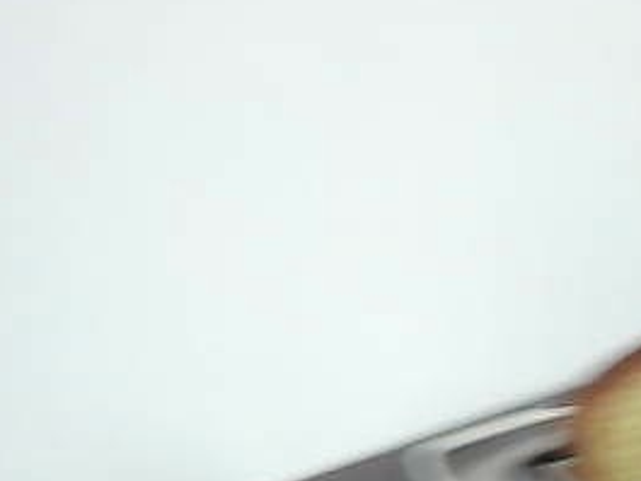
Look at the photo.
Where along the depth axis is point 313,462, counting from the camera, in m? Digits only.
0.846
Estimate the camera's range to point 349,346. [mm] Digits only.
832
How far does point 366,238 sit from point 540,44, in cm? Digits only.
19.3
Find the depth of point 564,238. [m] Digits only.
0.868
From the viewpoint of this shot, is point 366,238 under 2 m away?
Yes
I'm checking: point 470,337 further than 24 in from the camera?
Yes
